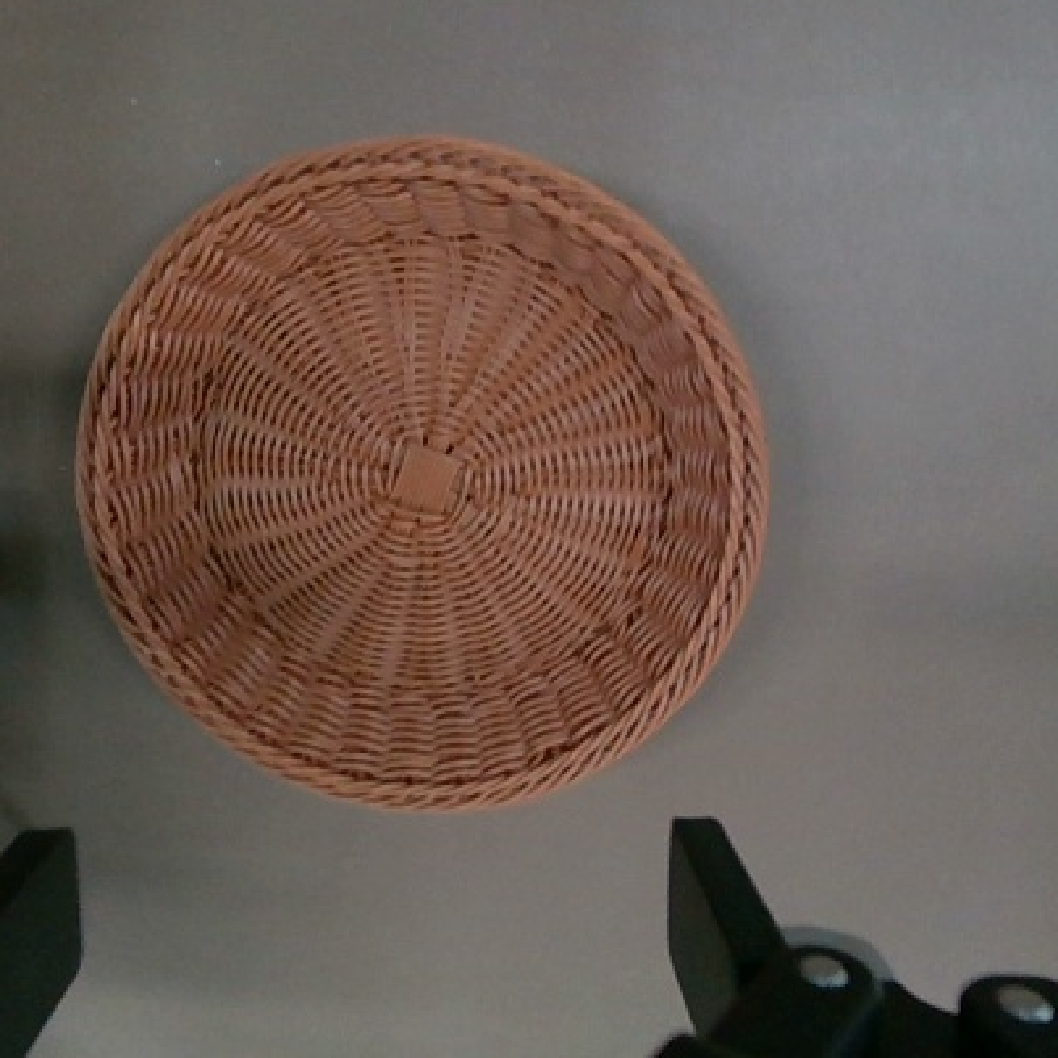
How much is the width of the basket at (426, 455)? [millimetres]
289 millimetres.
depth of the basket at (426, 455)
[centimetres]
46.5 centimetres.
